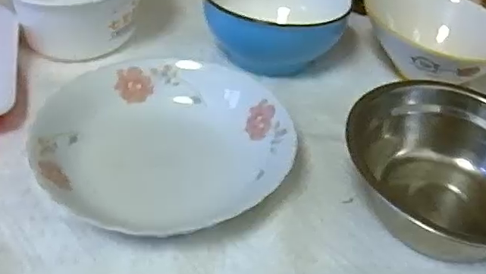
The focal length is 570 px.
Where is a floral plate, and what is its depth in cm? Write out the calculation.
Pixel: (162, 144)
Opposite edges: (28, 148), (298, 148)
Size in pixels = 298 - 28 = 270 px
Real size: about 18.7 cm
Distance from the camera = focal length * real size / size in pixels = 570 * 18.7 / 270 = 39.5 cm
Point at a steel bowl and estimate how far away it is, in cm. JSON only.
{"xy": [460, 168], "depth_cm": 44.0}
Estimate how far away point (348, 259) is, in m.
0.37
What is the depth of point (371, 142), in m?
0.41
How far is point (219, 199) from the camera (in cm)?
38.9
